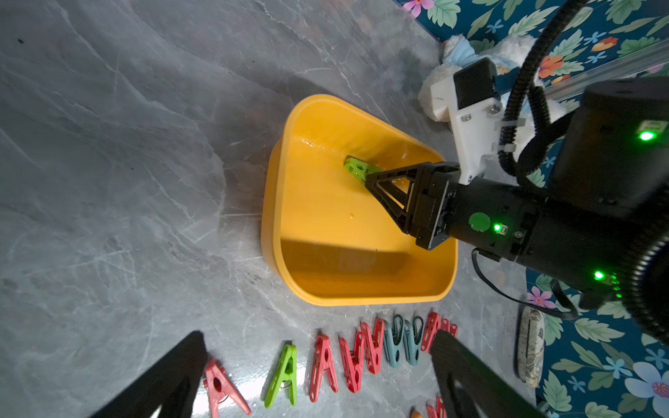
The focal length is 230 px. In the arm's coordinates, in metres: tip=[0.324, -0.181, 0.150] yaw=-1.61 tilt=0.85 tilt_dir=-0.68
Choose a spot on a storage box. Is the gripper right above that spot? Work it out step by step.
Storage box: at (275, 231)
Where the gripper would land: (236, 296)
Offset right in the picture ≈ 0.002 m
Offset up in the picture ≈ 0.048 m
Picture right, in the arm's axes = (cos(yaw), sin(yaw)) = (cos(-1.61), sin(-1.61)) = (-0.039, -0.999)
Picture up, in the arm's axes = (-sin(yaw), cos(yaw)) = (0.999, -0.039)
Move = offset right × picture right + offset up × picture up = 0.002 × (-0.039, -0.999) + 0.048 × (0.999, -0.039) = (0.048, -0.004) m
Goal = tip + move = (0.324, -0.181) + (0.048, -0.004) = (0.372, -0.185) m
Length of the move = √(0.048² + (-0.004)²) = 0.048 m
Lined up (within 0.02 m)? 0.048 ≥ 0.02, so no
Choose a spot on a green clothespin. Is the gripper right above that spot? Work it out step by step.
Green clothespin: at (356, 169)
Where the gripper would land: (236, 296)
Offset right in the picture ≈ 0.117 m
Offset up in the picture ≈ 0.125 m
Picture right, in the arm's axes = (cos(yaw), sin(yaw)) = (cos(-1.61), sin(-1.61)) = (-0.039, -0.999)
Picture up, in the arm's axes = (-sin(yaw), cos(yaw)) = (0.999, -0.039)
Move = offset right × picture right + offset up × picture up = 0.117 × (-0.039, -0.999) + 0.125 × (0.999, -0.039) = (0.120, -0.122) m
Goal = tip + move = (0.324, -0.181) + (0.120, -0.122) = (0.444, -0.303) m
Length of the move = √(0.120² + (-0.122)²) = 0.171 m
Lined up (within 0.02 m)? 0.171 ≥ 0.02, so no
